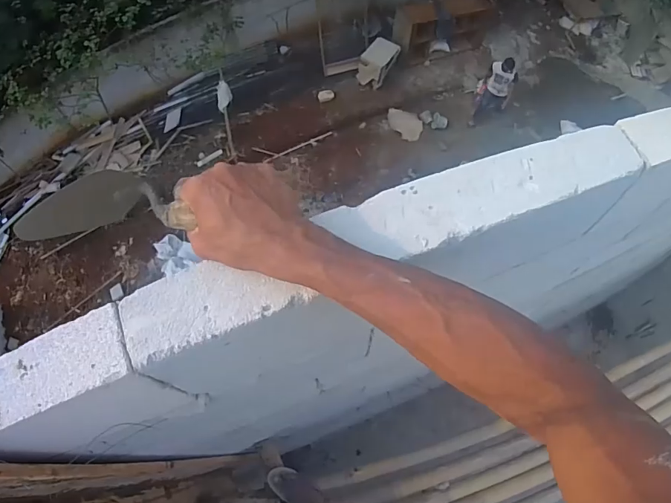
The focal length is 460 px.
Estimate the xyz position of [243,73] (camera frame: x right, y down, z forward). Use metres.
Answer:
(-1.666, -3.201, 7.654)

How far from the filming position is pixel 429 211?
42.3 centimetres

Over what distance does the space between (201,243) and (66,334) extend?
16.5 centimetres

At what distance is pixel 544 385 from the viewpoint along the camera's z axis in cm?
28.6

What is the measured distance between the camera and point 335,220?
421 mm

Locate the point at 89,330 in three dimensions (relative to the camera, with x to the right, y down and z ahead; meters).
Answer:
(-0.232, 0.068, 0.383)

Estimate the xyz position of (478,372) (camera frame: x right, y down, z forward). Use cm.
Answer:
(10.3, 8.7, 31.3)

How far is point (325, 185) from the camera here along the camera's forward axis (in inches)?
279.27

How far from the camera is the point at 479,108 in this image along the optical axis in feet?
26.695

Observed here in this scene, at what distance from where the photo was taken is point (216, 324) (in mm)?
382

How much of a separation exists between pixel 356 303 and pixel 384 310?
0.022 meters

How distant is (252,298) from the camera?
1.279 feet

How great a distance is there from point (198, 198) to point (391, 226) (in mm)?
174

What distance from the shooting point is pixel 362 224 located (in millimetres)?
419

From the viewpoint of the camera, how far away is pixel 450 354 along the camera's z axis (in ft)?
1.058
